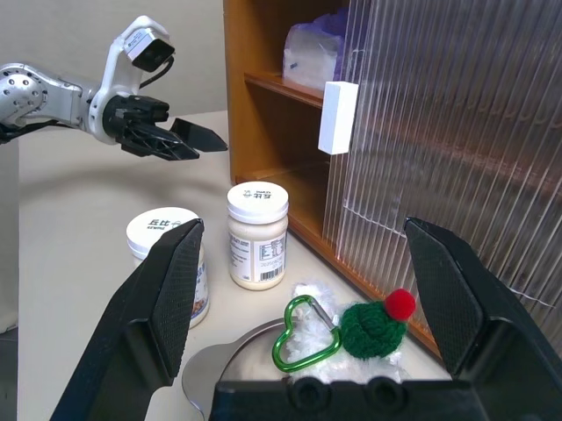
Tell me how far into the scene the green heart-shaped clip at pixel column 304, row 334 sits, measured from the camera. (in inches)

about 8.3 inches

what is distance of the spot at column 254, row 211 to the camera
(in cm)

about 29.6 centimeters

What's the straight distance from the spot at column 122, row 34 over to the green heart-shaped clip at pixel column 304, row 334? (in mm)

about 331 millimeters

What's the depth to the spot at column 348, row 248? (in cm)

about 32.6 centimeters

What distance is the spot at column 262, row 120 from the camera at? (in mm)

about 442 millimeters

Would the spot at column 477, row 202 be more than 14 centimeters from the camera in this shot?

yes

